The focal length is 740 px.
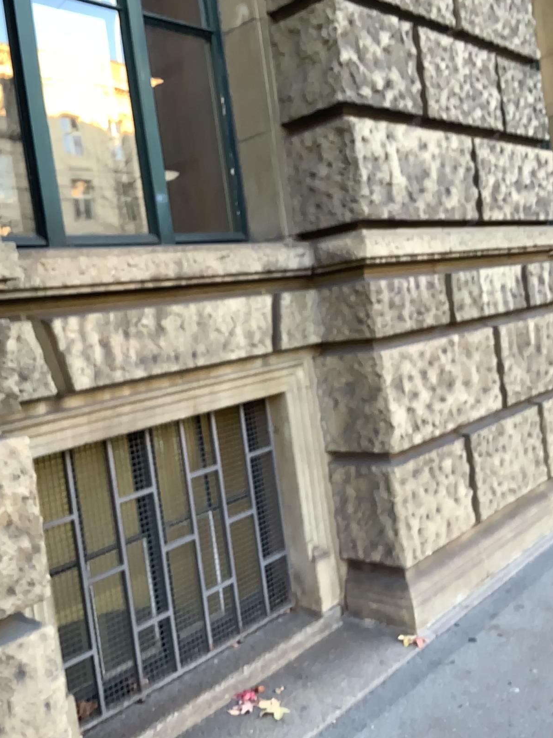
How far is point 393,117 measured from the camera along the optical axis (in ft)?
11.1

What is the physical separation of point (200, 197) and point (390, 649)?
2.80 metres

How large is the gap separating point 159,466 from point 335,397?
36.3 inches

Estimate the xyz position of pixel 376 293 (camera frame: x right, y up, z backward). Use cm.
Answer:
(45, 34, -330)

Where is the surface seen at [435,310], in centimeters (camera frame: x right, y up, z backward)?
(77, 28, -361)

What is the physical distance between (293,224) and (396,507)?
1344 mm

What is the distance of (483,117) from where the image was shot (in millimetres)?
4082

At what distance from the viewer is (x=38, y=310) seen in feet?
7.61

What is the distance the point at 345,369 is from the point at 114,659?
1.53 metres

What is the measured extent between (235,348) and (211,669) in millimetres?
1273

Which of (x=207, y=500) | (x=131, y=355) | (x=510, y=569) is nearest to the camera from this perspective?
(x=131, y=355)

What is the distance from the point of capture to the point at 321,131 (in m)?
3.21

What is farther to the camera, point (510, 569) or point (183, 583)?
point (510, 569)

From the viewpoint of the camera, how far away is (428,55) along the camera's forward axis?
3656 millimetres

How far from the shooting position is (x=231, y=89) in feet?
11.3

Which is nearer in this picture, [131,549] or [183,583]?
[131,549]

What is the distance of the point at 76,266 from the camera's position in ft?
7.61

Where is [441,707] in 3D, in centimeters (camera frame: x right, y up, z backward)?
(59, -121, -271)

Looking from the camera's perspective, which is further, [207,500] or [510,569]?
[510,569]

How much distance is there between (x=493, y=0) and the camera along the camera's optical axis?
172 inches

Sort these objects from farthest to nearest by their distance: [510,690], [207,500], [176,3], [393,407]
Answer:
1. [176,3]
2. [393,407]
3. [207,500]
4. [510,690]

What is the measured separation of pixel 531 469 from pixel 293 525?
5.46 feet

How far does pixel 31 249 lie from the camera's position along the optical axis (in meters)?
2.17
